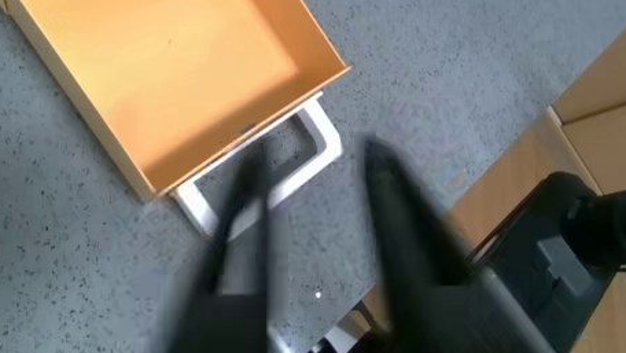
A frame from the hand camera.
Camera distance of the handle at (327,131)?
Approximately 39 cm.
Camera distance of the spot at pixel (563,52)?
Approximately 64 cm.
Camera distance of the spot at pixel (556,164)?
Approximately 173 cm.
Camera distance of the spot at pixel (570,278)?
Approximately 56 cm.
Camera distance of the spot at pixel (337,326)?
Approximately 39 cm.
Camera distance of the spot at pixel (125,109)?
Approximately 34 cm.
